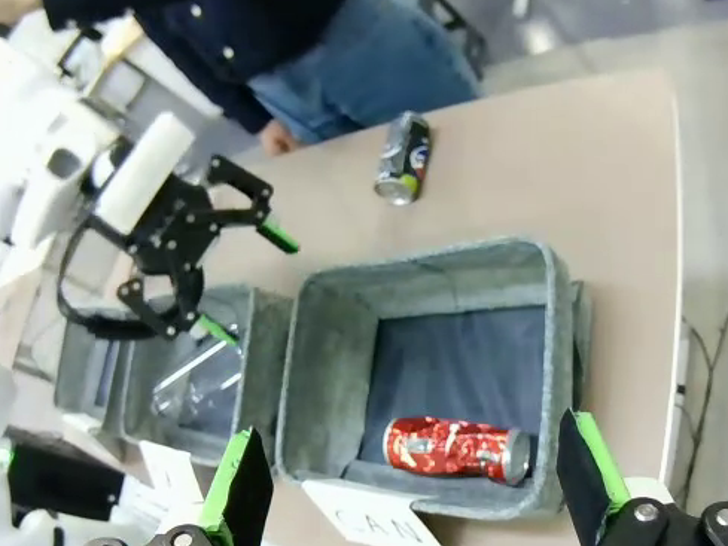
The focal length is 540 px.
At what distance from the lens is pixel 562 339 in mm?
388

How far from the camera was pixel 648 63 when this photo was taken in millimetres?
1576

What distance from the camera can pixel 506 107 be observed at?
65.1 cm

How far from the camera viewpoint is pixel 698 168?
1322 millimetres

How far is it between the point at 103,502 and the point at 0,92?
1.967 metres

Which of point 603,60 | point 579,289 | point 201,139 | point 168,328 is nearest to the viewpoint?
point 168,328

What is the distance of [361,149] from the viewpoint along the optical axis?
2.619 feet

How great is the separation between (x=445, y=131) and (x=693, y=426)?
36.65 inches

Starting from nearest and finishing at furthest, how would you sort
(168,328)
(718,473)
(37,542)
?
(168,328) → (37,542) → (718,473)

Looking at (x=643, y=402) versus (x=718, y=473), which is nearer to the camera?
(x=643, y=402)

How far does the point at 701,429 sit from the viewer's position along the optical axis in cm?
105.6

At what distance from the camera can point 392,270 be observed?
52.0cm

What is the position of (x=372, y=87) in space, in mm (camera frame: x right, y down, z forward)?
(13, -324, 908)

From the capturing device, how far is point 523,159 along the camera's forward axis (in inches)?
23.65

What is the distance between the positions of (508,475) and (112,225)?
351mm

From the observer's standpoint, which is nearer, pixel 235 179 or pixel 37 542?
pixel 235 179

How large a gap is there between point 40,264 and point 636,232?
2098 mm

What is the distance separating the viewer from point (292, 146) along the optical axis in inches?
42.48

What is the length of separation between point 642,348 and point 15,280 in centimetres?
238.1

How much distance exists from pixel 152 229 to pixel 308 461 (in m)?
0.304

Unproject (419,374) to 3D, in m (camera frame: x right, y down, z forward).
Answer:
(0.057, 0.105, 0.556)

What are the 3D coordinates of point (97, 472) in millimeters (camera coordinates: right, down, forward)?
(-1055, 759, 1850)

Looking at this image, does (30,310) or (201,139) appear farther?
(201,139)
